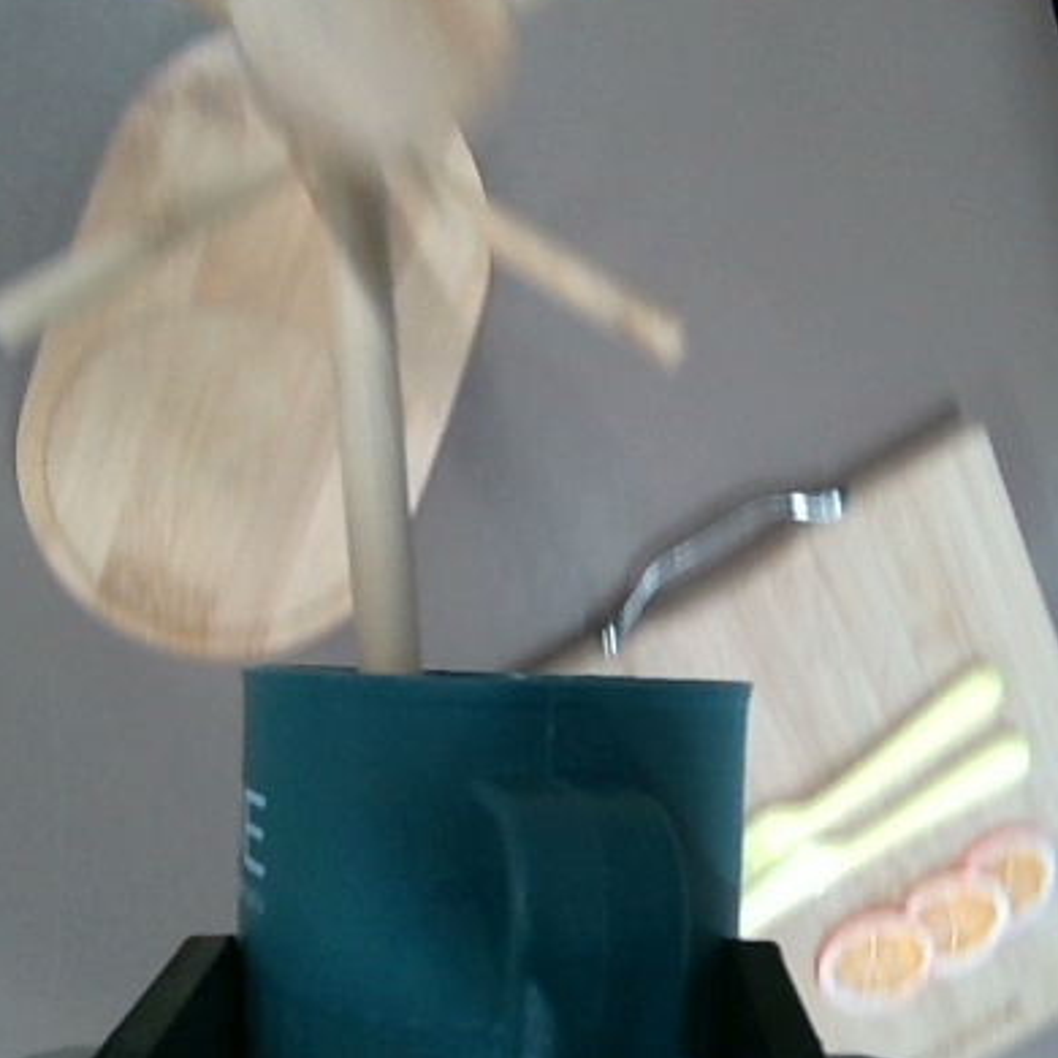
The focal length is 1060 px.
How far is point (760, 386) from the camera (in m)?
0.416
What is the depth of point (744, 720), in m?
0.144
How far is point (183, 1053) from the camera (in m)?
0.128
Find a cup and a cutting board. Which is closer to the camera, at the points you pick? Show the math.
Cup: pixel (492, 861), depth ≈ 11.8 cm
Cutting board: pixel (858, 611), depth ≈ 44.4 cm
Depths: 11.8 < 44.4
Closer to the camera: cup
